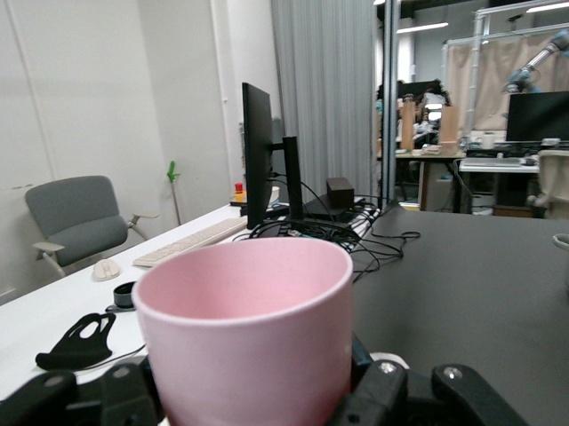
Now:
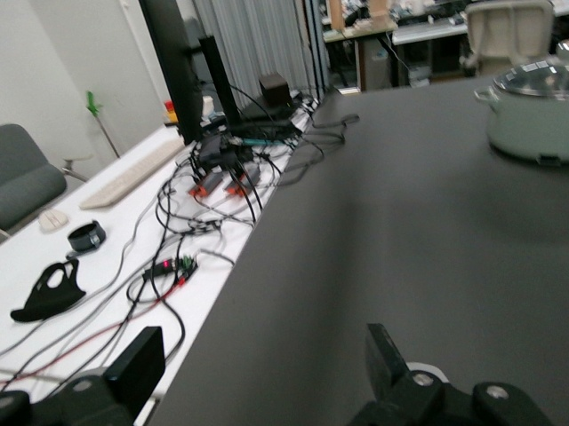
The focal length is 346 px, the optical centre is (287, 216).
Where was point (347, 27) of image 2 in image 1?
[415, 148]
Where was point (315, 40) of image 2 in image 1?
[387, 154]
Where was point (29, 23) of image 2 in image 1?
[146, 103]
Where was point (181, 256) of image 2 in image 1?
hidden
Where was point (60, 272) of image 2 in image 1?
[96, 323]
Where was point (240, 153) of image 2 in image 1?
hidden
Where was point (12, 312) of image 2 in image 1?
[39, 355]
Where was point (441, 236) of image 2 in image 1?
[509, 391]
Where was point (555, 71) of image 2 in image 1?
out of view
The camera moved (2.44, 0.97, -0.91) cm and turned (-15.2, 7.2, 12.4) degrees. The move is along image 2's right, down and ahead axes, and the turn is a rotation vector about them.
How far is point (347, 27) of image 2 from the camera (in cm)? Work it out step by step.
Same point in image 1: (415, 148)
Lens distortion: small
Without the rotation = (415, 148) rotated by (15.2, -7.2, -12.4) degrees = (349, 26)
Parallax in x = 349 - 347 = 2 px, too small to triangulate
Depth by eye ≈ 267.7 cm
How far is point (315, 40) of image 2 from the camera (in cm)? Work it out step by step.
Same point in image 1: (387, 154)
Lens distortion: small
Without the rotation = (387, 154) rotated by (15.2, -7.2, -12.4) degrees = (322, 38)
Parallax in x = 322 - 315 = 7 px, too small to triangulate
Depth by eye ≈ 123.0 cm
